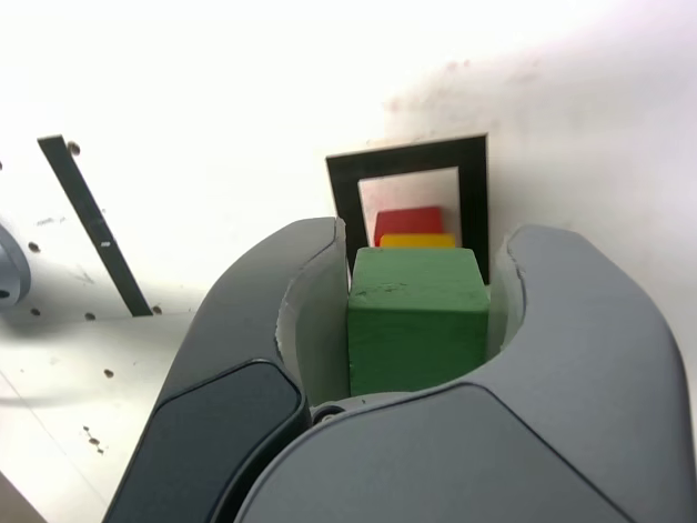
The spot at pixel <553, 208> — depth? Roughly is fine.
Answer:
around 272 mm
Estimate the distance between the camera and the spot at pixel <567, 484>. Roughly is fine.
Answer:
around 50 mm
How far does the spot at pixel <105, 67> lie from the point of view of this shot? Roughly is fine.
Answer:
around 257 mm
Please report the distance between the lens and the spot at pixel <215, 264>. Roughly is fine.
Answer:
around 322 mm
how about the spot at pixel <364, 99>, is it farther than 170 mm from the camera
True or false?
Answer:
true
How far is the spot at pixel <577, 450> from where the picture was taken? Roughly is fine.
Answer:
around 53 mm
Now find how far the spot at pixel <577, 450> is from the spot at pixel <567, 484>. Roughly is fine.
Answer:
around 5 mm
